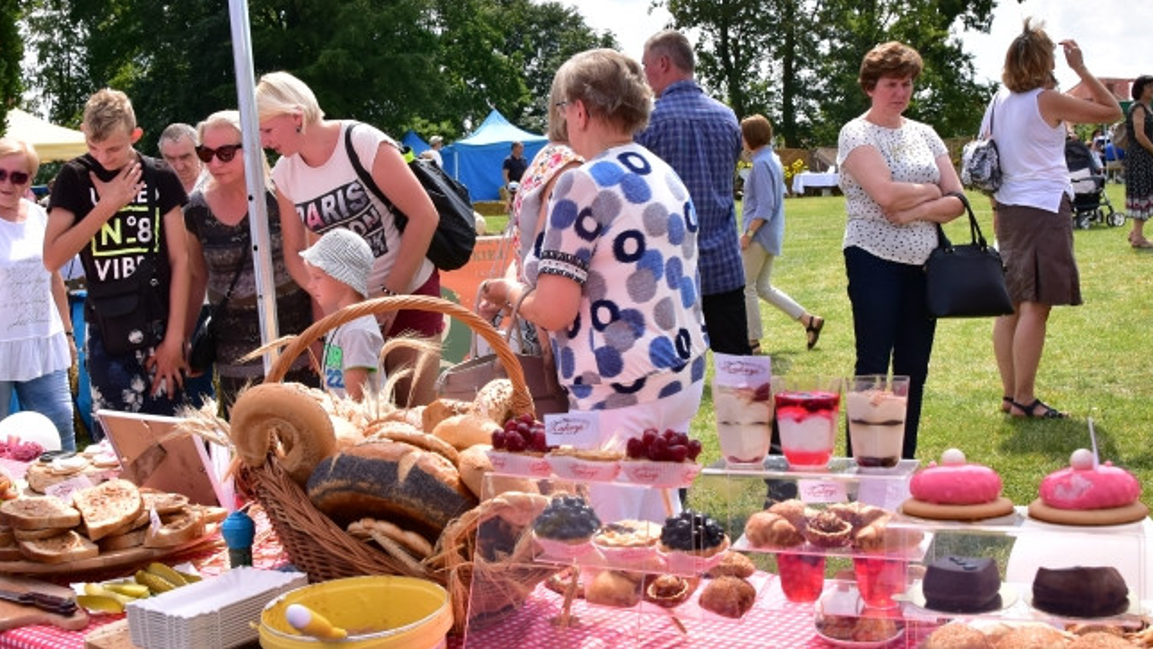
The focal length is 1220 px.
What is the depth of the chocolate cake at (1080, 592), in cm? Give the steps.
Endpoints: (1031, 592), (1128, 592)
Real size ≈ 11.0 cm
Apparent size = 1128 − 1031 = 97 px
Distance = focal length × real size ÷ apparent size = 1220 × 11.0 ÷ 97 = 138.4 cm
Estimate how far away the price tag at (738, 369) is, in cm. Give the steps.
Endpoints: (713, 369), (771, 372)
Real size ≈ 8.7 cm
Apparent size = √((771 − 713)² + (372 − 369)²) = 58 px
Distance = focal length × real size ÷ apparent size = 1220 × 8.7 ÷ 58 = 183.0 cm
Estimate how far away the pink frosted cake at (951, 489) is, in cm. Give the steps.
Endpoints: (903, 501), (1014, 507)
Real size ≈ 13.9 cm
Apparent size = √((1014 − 903)² + (507 − 501)²) = 111 px
Distance = focal length × real size ÷ apparent size = 1220 × 13.9 ÷ 111 = 152.8 cm
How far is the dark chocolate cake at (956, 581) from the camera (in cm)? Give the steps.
Endpoints: (921, 584), (1001, 584)
Real size ≈ 9.4 cm
Apparent size = 1001 − 921 = 80 px
Distance = focal length × real size ÷ apparent size = 1220 × 9.4 ÷ 80 = 143.3 cm
